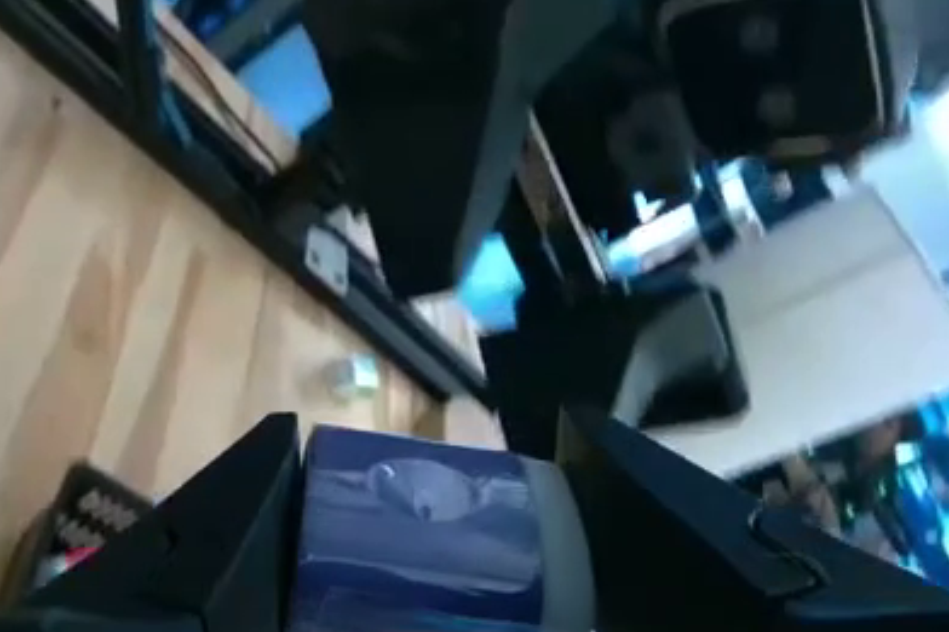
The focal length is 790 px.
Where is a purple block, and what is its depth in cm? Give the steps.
Location: (424, 555)
Endpoints: (296, 561), (591, 603)
Apparent size = √((591 − 296)² + (603 − 561)²) = 298 px
Real size ≈ 3.3 cm
Depth = focal length × real size ÷ apparent size = 790 × 3.3 ÷ 298 = 8.7 cm
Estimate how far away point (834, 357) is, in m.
0.54
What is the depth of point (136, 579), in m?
0.06
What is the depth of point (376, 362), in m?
0.72
